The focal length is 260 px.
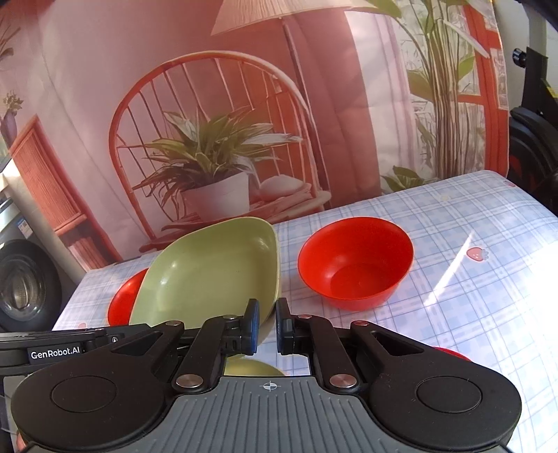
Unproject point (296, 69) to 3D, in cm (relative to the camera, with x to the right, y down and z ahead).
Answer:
(4.8, -29.5, 37.0)

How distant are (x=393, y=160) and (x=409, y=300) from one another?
1.141 feet

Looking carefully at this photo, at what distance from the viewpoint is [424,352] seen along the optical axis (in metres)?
0.06

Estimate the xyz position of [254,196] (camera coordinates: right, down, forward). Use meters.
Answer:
(-0.027, -0.095, 0.523)

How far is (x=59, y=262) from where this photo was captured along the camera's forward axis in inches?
43.81

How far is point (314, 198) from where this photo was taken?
0.54 metres

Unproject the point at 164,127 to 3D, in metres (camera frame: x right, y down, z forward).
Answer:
(-0.194, -0.217, 0.429)

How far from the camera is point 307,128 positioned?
1.446 ft

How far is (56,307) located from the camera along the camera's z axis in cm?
99.5

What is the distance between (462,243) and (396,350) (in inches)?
10.94

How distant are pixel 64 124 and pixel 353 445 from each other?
65.5cm

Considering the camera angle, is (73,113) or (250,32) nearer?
(250,32)

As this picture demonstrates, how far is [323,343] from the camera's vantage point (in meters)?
0.08

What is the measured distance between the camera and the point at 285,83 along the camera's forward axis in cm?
38.6

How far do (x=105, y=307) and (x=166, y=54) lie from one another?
1.526ft

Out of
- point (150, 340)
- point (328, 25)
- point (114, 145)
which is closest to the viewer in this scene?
point (150, 340)

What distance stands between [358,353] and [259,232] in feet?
0.48

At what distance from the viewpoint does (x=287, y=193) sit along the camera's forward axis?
52.6 cm

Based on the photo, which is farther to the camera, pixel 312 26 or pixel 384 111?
pixel 384 111

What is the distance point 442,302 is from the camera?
218 mm

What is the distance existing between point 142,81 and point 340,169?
42.4 cm

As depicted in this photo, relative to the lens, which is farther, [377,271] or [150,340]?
[377,271]

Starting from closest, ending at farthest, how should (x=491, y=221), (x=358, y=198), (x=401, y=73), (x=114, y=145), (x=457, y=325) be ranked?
(x=457, y=325) → (x=491, y=221) → (x=401, y=73) → (x=114, y=145) → (x=358, y=198)
